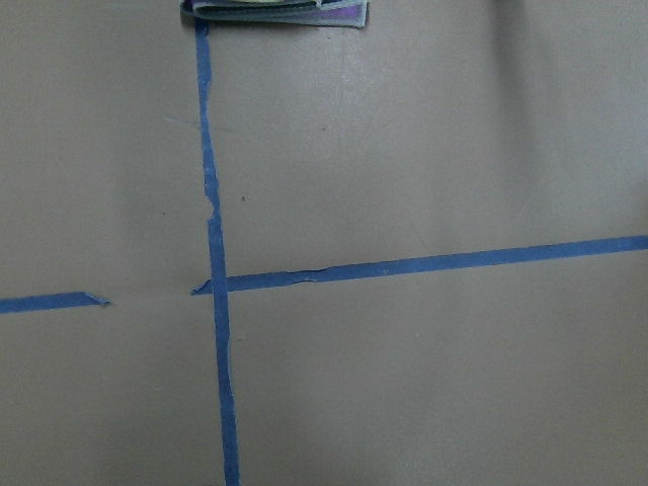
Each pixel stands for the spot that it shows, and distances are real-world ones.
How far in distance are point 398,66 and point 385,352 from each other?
202 mm

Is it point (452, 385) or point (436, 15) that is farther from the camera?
point (436, 15)

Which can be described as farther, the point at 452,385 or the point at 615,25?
the point at 615,25

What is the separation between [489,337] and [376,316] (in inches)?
3.08

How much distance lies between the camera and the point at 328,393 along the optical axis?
1.025 feet

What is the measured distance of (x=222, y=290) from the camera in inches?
12.49

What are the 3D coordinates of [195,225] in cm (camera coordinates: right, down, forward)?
(-8.9, -1.1, 32.1)

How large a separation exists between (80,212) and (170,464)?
0.589 feet

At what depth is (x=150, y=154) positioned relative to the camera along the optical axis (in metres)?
0.33

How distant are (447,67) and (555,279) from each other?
16.8 centimetres

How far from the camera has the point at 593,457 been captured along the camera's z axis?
0.31m

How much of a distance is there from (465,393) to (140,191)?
26.0 centimetres

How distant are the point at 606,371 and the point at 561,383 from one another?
3.3 cm

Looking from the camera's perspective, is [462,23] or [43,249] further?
[462,23]

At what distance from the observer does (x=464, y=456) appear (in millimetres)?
310

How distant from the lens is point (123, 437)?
12.09 inches

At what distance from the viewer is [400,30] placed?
33.7 centimetres

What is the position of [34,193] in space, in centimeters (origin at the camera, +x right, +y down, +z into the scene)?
(-20.0, -3.3, 32.1)

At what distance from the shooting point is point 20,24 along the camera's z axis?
33.2 centimetres

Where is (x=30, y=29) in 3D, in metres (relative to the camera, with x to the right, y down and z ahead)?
(-0.210, -0.151, 0.332)

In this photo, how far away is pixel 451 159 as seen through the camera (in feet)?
1.08
